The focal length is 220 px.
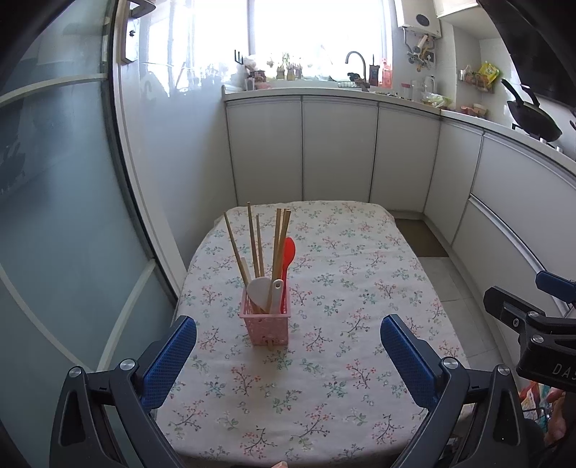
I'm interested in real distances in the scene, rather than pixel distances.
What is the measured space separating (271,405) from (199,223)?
29.13 inches

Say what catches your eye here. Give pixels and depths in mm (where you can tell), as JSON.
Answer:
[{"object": "red spoon", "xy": [288, 252], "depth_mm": 368}, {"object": "pink perforated holder", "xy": [265, 323], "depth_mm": 341}, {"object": "flowered tablecloth", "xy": [342, 287], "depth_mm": 498}, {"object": "glass door", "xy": [65, 215]}]

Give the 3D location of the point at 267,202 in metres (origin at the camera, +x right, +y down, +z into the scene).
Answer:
(-0.134, -0.306, 1.330)

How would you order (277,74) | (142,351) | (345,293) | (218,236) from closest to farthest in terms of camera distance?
(142,351) → (345,293) → (218,236) → (277,74)

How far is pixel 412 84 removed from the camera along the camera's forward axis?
1.098 meters

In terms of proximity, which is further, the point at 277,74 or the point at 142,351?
the point at 277,74

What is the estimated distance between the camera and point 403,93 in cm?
119.7

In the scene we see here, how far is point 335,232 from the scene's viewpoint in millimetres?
678

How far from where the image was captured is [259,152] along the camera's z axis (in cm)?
113.3

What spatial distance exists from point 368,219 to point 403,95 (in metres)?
1.333

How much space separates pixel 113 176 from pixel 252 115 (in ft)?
3.127

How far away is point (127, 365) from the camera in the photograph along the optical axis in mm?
62

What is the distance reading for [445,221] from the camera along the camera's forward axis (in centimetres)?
103.2

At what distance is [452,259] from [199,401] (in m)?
1.303

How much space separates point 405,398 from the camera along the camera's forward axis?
0.284m

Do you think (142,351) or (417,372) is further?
(142,351)

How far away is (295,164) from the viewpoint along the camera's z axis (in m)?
1.164

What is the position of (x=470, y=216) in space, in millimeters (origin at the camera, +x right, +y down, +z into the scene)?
(871, -175, 792)
